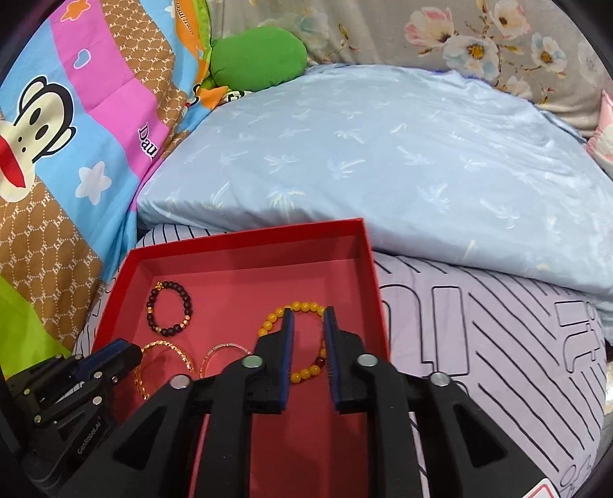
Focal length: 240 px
The open red box at (249,233) is at a depth of 7.4 in.
In this photo, of the striped lilac sheet at (478,326) and the spot at pixel (431,246), the more distant one is the spot at pixel (431,246).
Out of the spot at pixel (471,392) and the spot at pixel (104,276), closest to the camera is the spot at pixel (471,392).
The z-distance from the camera to the spot at pixel (197,242) is 7.8 in.
